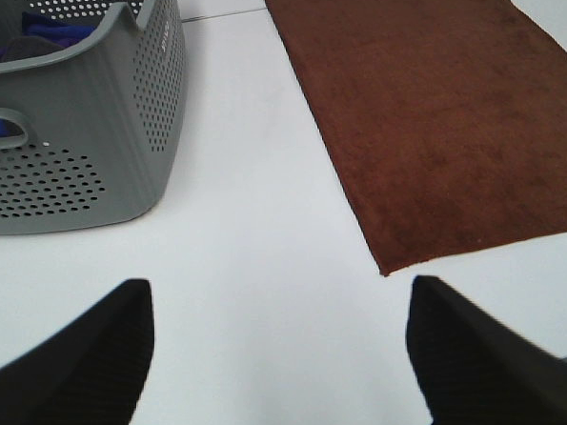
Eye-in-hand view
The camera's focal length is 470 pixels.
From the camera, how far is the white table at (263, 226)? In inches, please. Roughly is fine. 18 inches
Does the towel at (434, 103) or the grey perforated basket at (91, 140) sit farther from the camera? the towel
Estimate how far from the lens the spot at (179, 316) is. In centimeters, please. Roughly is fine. 39 centimeters
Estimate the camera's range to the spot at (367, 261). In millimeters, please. 418 millimeters
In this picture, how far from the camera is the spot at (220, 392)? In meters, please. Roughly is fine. 0.36 meters
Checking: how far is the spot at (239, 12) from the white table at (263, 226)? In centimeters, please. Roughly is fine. 39 centimeters
